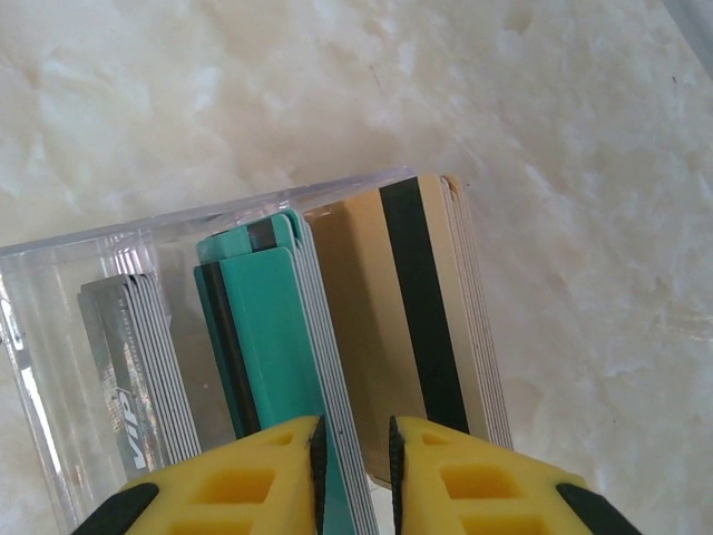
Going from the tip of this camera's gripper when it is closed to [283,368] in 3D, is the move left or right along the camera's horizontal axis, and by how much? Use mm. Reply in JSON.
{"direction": "left", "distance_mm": 18}

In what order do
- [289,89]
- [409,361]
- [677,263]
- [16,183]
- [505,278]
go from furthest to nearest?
[677,263] > [505,278] > [289,89] > [16,183] > [409,361]

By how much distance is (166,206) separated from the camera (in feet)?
0.494

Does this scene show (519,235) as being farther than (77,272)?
Yes

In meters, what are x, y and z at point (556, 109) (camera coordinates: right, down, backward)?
(0.096, -0.078, -0.209)

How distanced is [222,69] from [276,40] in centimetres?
2.4

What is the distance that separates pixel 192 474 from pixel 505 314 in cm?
16.2

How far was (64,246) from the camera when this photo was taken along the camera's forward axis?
140mm

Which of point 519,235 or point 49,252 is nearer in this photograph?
point 49,252

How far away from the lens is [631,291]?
0.227 m

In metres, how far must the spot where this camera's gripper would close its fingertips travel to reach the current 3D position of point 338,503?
0.021

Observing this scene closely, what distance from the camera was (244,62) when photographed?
0.159 meters

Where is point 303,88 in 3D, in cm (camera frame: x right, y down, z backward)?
(-2.0, -7.0, -16.7)

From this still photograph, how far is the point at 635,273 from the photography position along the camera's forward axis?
228 millimetres

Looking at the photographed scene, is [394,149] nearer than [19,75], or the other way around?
[19,75]

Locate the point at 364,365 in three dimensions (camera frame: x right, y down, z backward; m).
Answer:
(0.002, 0.026, -0.122)

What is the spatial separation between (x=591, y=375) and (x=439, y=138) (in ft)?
0.457

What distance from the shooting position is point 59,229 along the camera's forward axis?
14.0 centimetres

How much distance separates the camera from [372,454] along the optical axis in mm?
125

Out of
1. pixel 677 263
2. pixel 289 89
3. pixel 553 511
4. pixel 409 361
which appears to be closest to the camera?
pixel 553 511

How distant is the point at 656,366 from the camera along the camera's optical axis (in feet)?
0.766

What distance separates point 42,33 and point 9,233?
0.064 metres

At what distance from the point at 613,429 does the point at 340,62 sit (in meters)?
0.220

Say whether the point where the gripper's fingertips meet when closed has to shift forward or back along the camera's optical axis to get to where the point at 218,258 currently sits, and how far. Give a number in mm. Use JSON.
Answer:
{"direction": "forward", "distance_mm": 23}

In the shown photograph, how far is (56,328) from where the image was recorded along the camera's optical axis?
0.453ft

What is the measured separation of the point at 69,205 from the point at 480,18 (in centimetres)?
18.2

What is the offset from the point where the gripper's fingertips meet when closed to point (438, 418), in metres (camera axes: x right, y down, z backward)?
(0.020, 0.002, -0.017)
